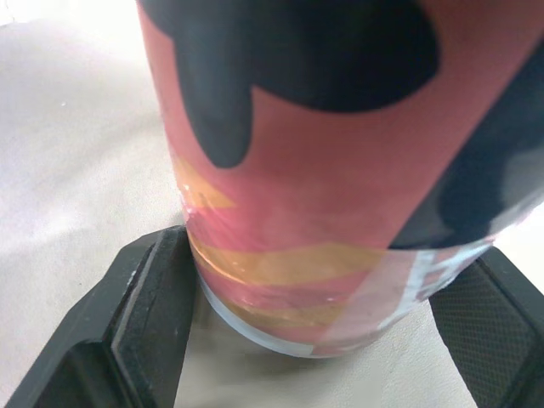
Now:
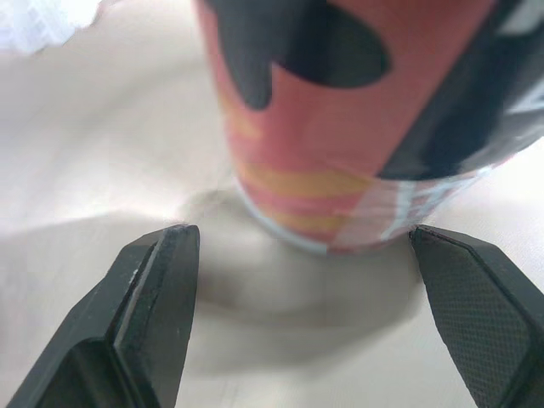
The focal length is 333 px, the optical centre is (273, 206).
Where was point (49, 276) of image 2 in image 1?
out of view
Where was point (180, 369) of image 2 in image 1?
on the gripper
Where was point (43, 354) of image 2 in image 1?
on the gripper
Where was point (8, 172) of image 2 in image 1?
out of view
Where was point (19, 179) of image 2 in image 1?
out of view
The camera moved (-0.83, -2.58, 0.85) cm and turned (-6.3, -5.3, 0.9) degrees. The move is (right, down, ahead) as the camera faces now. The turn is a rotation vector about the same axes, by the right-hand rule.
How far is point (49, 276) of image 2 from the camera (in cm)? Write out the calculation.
Match in image 1: out of view, so can't triangulate
Estimated depth ≈ 9.8 cm
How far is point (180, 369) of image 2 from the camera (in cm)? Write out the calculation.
Match in image 1: it moves with the camera, so can't triangulate
Estimated depth ≈ 7.4 cm
